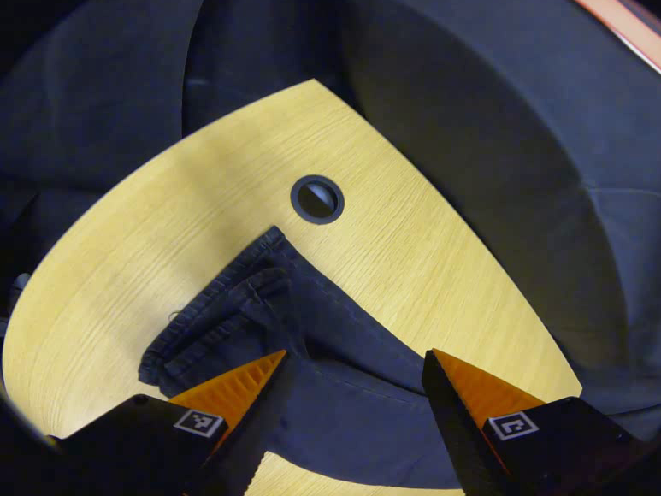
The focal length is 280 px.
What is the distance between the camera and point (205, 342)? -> Point (205, 342) sits about 18.1 centimeters away.
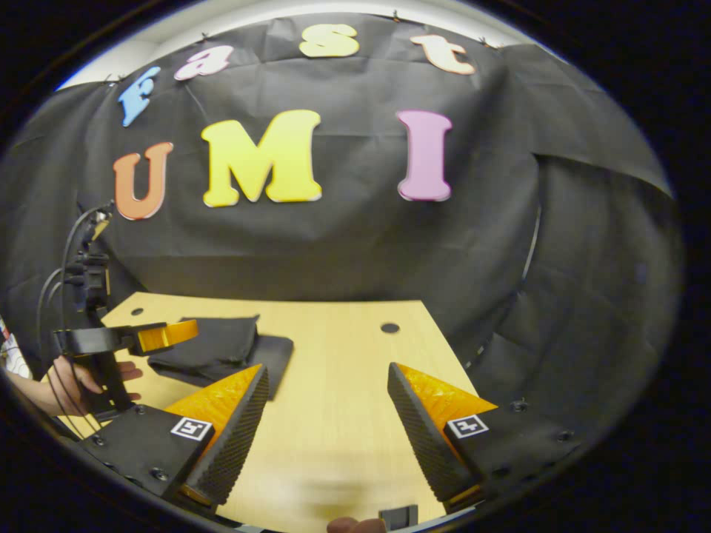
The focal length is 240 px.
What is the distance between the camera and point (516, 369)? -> Point (516, 369) sits about 74.8 centimeters away.
